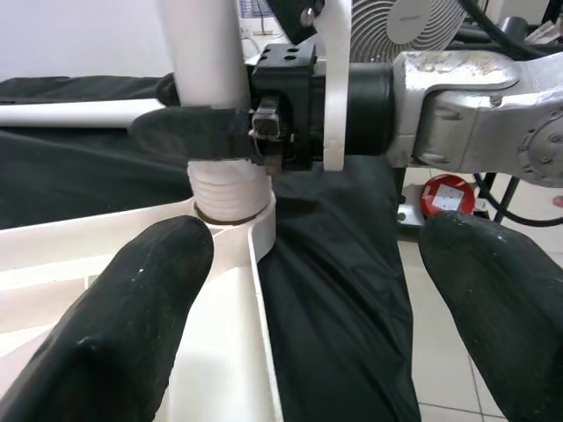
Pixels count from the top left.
> Determine whether the spot at <333, 203> is positioned farther from the camera than the spot at <283, 115>.
Yep.
> Please report the distance between the lens and the spot at <493, 306>.
2.8in.
> The spot at <391, 185> nearer to the lens than the spot at <475, 229>?
Nope.
> What is the distance between the spot at <333, 203> and the spot at <391, 185>, measured point to point?
2.1in.
